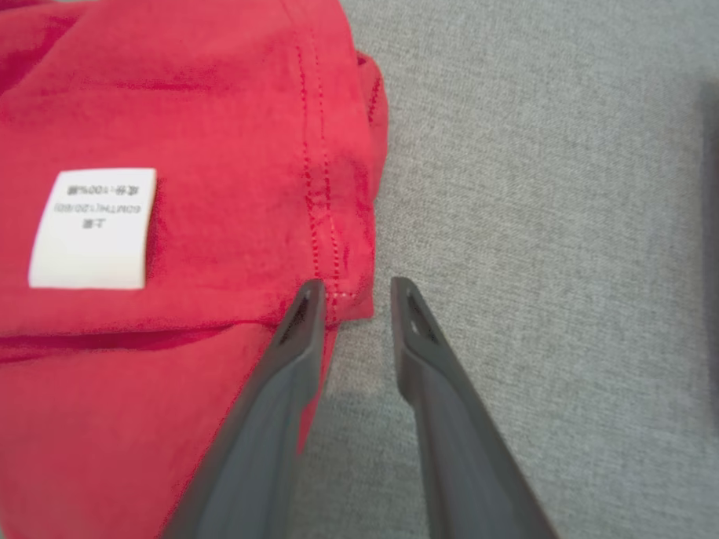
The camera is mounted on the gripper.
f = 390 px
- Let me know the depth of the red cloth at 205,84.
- Around 4.3 inches.
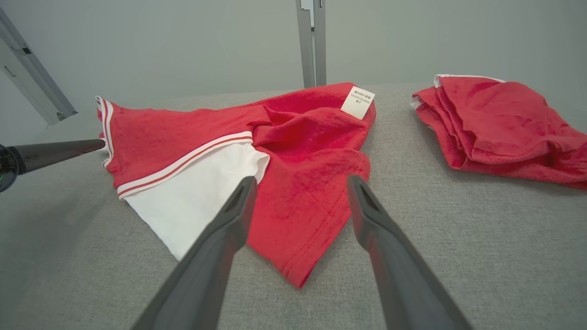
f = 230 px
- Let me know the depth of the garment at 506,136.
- Around 8.9 inches.
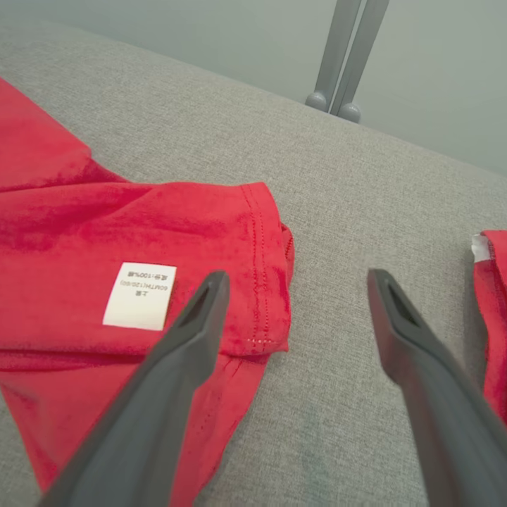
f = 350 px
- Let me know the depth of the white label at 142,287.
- Around 6.4 inches.
